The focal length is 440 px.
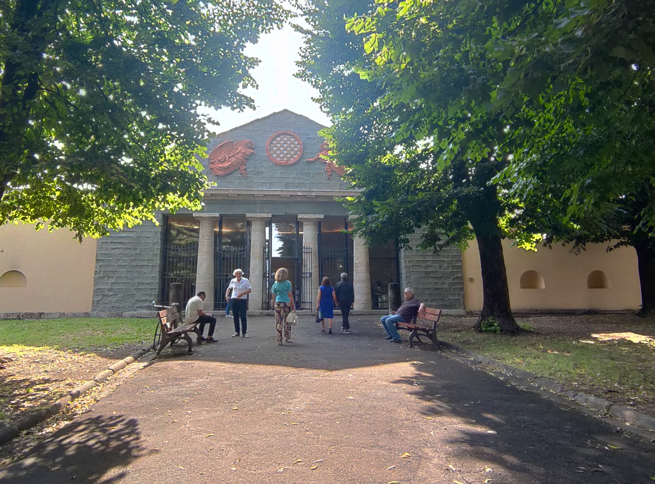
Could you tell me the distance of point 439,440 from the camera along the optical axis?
404 cm

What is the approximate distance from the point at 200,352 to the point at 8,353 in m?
3.78

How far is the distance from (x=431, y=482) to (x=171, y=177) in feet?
23.9

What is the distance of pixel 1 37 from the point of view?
5941 mm

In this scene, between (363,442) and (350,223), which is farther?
(350,223)

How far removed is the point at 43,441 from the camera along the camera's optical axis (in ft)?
14.0

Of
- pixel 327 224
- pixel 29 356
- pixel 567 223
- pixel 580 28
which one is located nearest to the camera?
pixel 580 28

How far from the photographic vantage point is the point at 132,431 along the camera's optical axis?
4383 millimetres

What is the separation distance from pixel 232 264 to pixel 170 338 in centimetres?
1223

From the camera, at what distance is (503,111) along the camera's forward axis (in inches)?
210

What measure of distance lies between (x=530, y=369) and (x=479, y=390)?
1.78m

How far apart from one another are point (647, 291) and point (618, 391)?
13865mm

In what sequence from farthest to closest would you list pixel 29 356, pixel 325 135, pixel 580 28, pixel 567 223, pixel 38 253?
pixel 38 253
pixel 325 135
pixel 567 223
pixel 29 356
pixel 580 28

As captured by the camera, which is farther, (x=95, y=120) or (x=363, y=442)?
(x=95, y=120)

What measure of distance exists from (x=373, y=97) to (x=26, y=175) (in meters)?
9.09

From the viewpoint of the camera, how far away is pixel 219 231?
21125 millimetres

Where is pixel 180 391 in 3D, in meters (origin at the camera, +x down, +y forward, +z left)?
(2.02, 5.89, 1.98)

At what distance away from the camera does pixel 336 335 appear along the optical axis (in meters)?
11.8

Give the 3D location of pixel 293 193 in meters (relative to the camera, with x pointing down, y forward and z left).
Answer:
(-2.28, 20.69, 1.60)

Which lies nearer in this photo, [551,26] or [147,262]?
[551,26]

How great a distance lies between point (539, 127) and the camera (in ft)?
20.3

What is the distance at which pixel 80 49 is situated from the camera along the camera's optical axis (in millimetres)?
7090

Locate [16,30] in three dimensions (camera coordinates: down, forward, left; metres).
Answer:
(-3.10, 6.39, 4.54)
